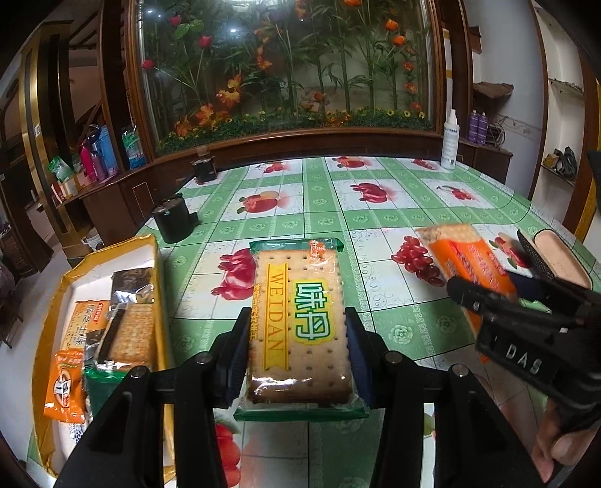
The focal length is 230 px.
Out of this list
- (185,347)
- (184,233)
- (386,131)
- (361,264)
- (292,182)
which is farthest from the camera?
(386,131)

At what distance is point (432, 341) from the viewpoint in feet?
0.55

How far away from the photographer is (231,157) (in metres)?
1.16

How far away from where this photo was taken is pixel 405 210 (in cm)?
34.6

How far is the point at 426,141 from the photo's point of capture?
3.663ft

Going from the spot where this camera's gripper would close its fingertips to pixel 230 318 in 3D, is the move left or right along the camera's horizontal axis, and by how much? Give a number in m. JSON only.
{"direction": "left", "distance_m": 0.067}

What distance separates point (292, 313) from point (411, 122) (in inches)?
57.19

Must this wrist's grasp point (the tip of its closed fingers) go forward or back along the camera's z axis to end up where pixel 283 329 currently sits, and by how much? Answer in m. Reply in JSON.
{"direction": "back", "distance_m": 0.027}

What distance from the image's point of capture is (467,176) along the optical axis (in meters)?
0.47

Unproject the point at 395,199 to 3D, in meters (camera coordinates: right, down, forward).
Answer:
(0.172, -0.095, 0.379)

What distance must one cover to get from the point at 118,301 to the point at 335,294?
0.743 ft

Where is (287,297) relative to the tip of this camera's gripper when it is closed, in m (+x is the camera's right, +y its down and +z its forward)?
(-0.005, -0.012, -0.016)

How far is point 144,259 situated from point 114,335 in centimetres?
16.9

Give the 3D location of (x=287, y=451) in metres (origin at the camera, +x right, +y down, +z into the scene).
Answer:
(-0.008, 0.135, 0.114)

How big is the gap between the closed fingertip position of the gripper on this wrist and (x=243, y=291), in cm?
12.4

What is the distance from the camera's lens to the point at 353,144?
3.788 feet

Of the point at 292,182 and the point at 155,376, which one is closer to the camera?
the point at 155,376

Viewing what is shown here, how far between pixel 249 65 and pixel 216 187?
3.050ft

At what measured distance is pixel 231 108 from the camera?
1046 mm

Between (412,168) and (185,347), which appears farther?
(412,168)

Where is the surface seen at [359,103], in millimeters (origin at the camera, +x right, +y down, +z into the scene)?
(349, -854, 1091)

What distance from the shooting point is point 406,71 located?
942mm

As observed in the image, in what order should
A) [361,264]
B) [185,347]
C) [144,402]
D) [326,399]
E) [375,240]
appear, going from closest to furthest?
[144,402] → [326,399] → [185,347] → [361,264] → [375,240]

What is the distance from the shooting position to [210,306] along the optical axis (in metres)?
0.23

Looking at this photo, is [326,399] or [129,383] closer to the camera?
[129,383]

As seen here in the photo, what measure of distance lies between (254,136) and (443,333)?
1.23 m

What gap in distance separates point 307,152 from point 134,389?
1.28 metres
